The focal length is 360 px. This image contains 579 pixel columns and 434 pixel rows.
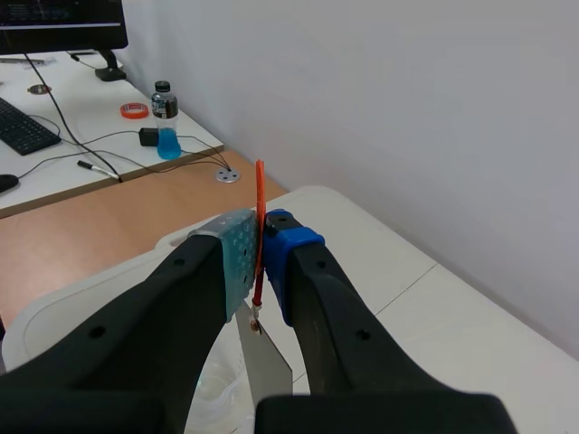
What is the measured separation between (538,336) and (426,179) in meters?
0.32

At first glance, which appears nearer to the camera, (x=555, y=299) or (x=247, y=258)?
(x=247, y=258)

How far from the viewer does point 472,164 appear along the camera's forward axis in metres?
0.61

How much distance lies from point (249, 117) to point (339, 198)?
1.619 ft

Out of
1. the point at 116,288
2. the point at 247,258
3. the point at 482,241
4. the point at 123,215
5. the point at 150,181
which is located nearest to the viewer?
the point at 247,258

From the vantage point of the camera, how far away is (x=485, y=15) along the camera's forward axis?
20.17 inches

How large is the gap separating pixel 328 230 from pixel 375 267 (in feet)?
0.33

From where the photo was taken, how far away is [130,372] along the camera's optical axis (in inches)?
2.56

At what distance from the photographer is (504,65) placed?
1.703 feet

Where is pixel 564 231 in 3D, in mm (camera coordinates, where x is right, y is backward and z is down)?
(422, -546, 25)

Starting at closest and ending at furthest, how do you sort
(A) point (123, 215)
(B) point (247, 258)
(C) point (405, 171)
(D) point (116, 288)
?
(B) point (247, 258) < (D) point (116, 288) < (C) point (405, 171) < (A) point (123, 215)

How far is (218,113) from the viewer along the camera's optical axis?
3.764 feet

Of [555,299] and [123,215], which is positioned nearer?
[555,299]

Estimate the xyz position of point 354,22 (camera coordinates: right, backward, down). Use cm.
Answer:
(11.4, -67.0, -36.8)

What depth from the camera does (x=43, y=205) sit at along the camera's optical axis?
87.0 centimetres

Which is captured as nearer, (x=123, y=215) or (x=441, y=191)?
(x=441, y=191)

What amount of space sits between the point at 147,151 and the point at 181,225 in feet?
1.11

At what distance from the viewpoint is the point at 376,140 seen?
2.423 ft

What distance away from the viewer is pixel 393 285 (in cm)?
53.0

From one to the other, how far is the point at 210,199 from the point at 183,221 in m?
0.11

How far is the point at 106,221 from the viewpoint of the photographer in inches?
33.44

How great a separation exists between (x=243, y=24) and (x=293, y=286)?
0.95m

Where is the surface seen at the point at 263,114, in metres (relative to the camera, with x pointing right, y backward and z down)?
(-0.085, -0.978, -0.278)
